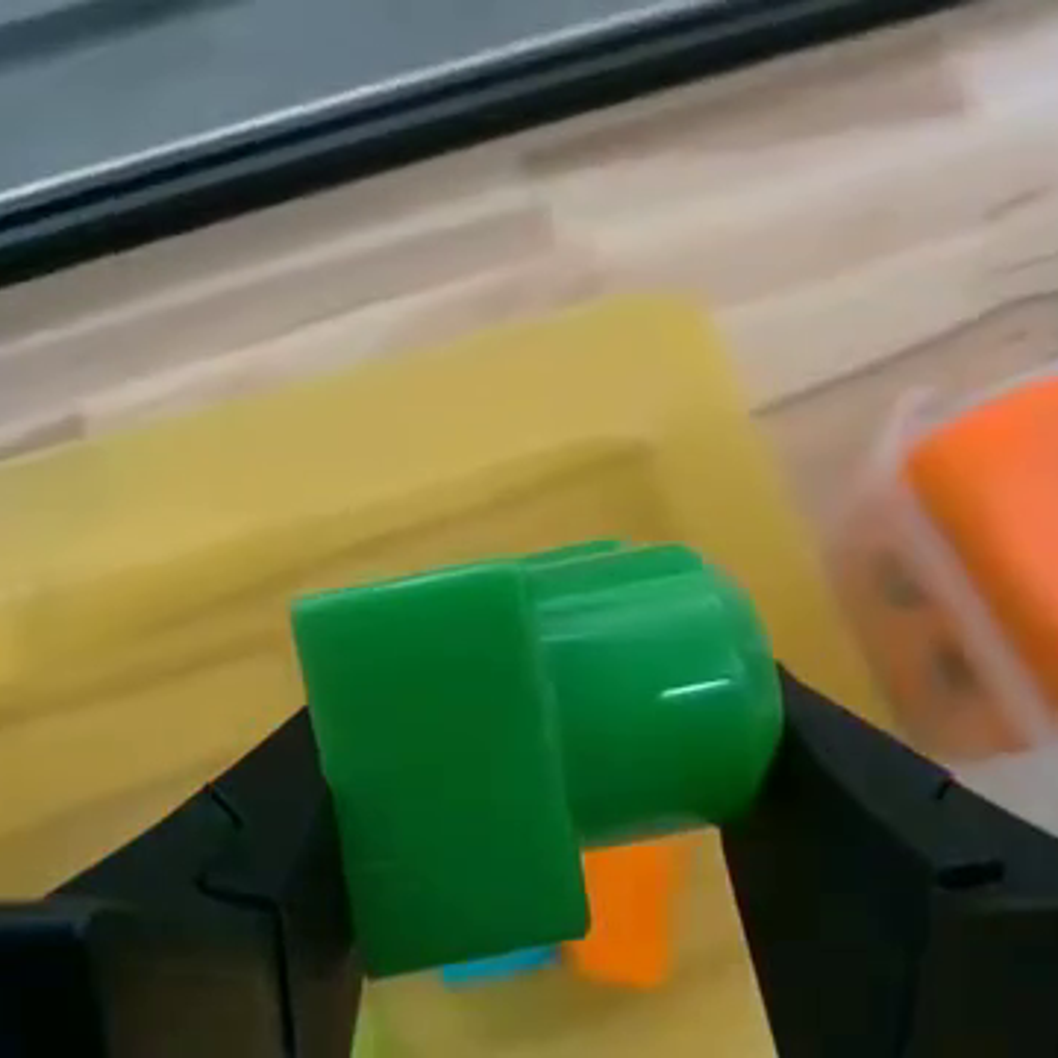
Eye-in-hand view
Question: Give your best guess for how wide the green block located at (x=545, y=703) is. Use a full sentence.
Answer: A grasp on the green block located at (x=545, y=703) requires a jaw opening of about 0.038 m.

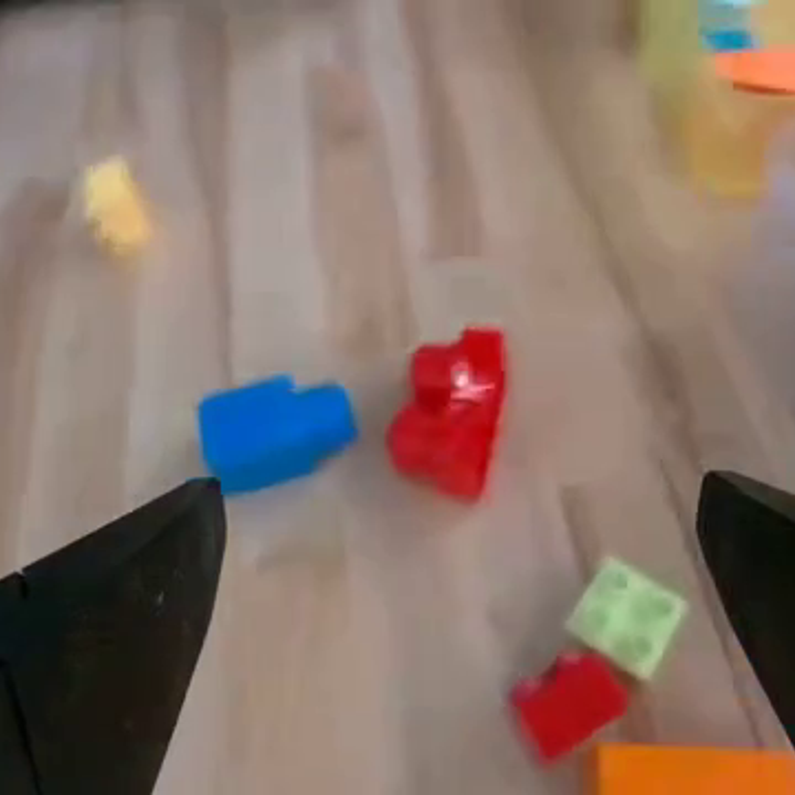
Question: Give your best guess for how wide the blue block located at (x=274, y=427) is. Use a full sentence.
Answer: A grasp on the blue block located at (x=274, y=427) requires a jaw opening of about 0.041 m.

